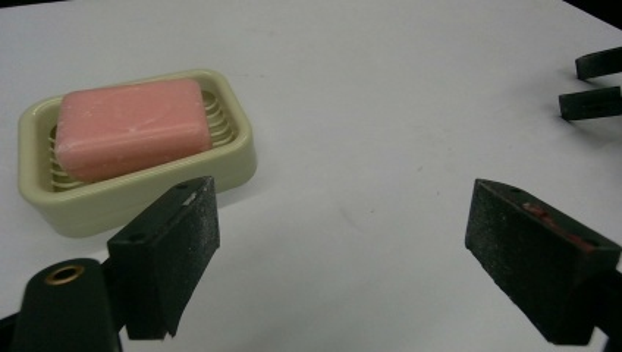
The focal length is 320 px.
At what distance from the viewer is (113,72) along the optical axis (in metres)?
0.260

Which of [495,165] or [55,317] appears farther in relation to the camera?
[495,165]

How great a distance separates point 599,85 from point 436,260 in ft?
0.966

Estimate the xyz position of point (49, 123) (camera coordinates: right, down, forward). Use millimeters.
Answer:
(-158, -31, 191)

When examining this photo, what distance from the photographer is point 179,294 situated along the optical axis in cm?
7.3

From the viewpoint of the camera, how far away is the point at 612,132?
0.281 metres

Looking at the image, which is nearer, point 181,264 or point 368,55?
point 181,264

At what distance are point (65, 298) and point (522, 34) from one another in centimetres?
47.7

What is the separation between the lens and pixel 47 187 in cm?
16.5

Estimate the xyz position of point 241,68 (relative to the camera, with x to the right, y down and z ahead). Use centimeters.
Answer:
(-6.0, -9.5, 28.0)

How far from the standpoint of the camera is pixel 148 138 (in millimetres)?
169

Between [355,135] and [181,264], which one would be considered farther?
[355,135]

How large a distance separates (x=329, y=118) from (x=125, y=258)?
207mm

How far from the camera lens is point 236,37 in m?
0.309

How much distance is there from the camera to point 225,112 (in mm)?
211

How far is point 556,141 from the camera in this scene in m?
0.265

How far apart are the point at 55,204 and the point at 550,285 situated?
0.647 ft

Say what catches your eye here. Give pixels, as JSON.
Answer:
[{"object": "cream ribbed soap dish", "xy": [148, 200]}]
